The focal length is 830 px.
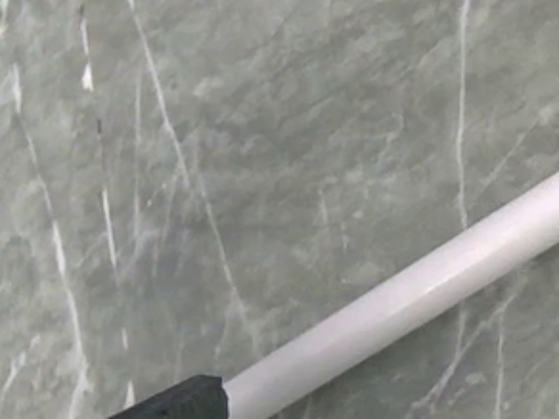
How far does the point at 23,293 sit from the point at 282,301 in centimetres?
18.6

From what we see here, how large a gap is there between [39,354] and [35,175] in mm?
107

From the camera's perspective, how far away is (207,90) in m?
0.480

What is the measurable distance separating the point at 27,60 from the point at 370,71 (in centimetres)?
24.7

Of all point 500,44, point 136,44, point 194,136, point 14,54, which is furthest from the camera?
point 14,54

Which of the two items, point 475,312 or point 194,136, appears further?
point 194,136

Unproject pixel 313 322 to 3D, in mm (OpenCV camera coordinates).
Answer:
(17, 55, 412)

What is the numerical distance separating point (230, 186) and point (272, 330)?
0.081m

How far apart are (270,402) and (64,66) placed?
26.4 centimetres

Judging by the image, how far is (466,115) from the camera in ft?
1.251

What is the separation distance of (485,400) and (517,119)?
0.415 feet

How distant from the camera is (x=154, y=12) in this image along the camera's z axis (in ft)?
1.685

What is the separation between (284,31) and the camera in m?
0.455

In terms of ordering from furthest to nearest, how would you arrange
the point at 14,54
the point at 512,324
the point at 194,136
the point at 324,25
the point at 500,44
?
the point at 14,54, the point at 194,136, the point at 324,25, the point at 500,44, the point at 512,324

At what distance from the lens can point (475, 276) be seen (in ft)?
1.124

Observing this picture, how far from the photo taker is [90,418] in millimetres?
489

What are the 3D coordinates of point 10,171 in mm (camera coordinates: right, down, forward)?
(-156, -21, 564)

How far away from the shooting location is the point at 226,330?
1.453 ft

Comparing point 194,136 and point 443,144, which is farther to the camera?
point 194,136

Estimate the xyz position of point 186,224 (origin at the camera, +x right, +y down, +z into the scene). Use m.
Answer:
(-0.047, 0.009, 0.472)

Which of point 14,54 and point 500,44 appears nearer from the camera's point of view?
point 500,44

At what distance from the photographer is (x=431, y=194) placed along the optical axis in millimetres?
385

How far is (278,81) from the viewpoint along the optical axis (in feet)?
1.481
